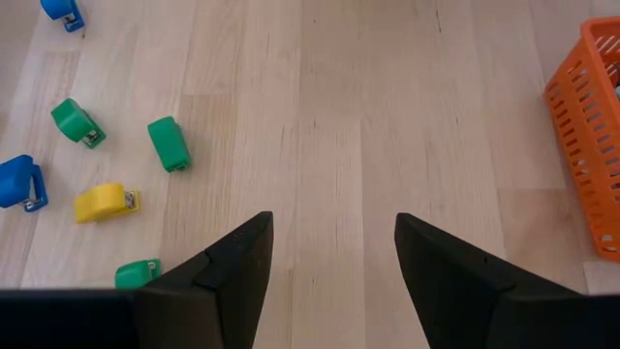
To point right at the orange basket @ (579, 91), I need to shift 0.163 metres to the right and 0.035 metres up.
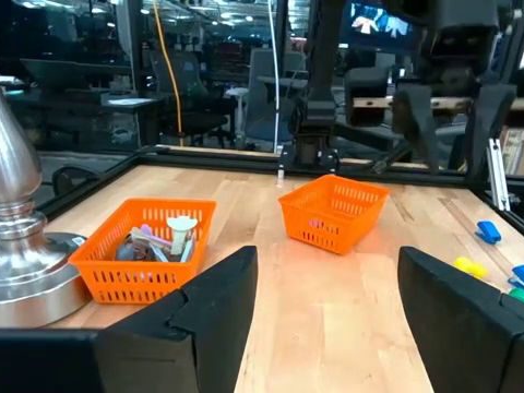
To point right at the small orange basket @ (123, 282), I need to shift 0.171 metres to the left and 0.130 metres down.
